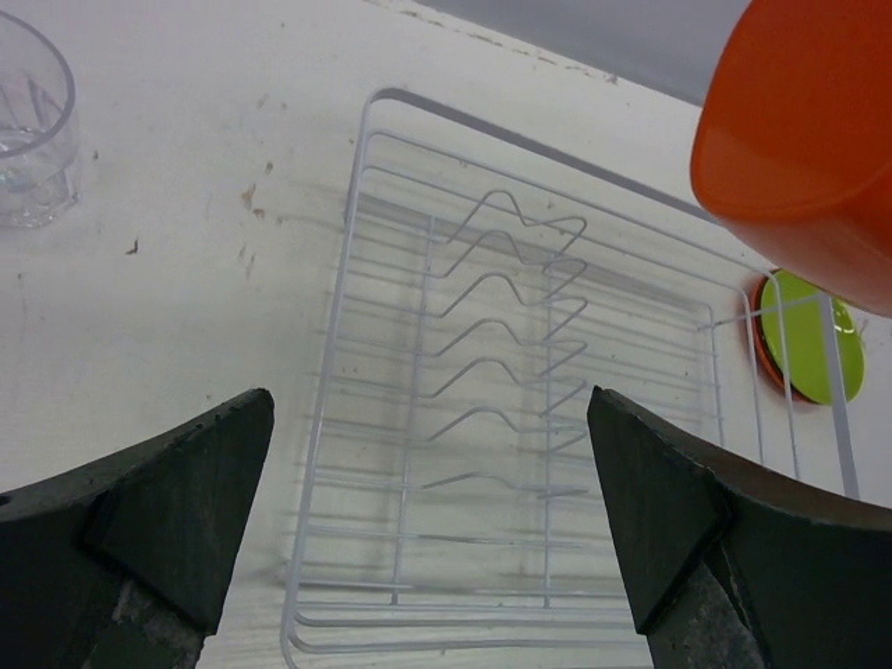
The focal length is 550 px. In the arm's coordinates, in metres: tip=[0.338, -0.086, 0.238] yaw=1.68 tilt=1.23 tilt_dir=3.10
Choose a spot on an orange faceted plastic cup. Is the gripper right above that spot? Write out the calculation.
Orange faceted plastic cup: pixel (790, 160)
Spot straight below the gripper: (292, 492)
Error right in the image ~ 0.086 m
Error up in the image ~ 0.073 m
Image right, in the arm's axes = (cos(yaw), sin(yaw)) = (cos(1.68), sin(1.68)) = (-0.109, 0.994)
Image up, in the arm's axes = (-sin(yaw), cos(yaw)) = (-0.994, -0.109)
Move = error right * image right + error up * image up = 0.086 * (-0.109, 0.994) + 0.073 * (-0.994, -0.109) = (-0.082, 0.078) m
Target = tip + move = (0.338, -0.086) + (-0.082, 0.078) = (0.256, -0.008) m
Length of the move = sqrt((-0.082)**2 + 0.078**2) = 0.113 m
Lined up (within 0.02 m)? 0.113 >= 0.02, so no
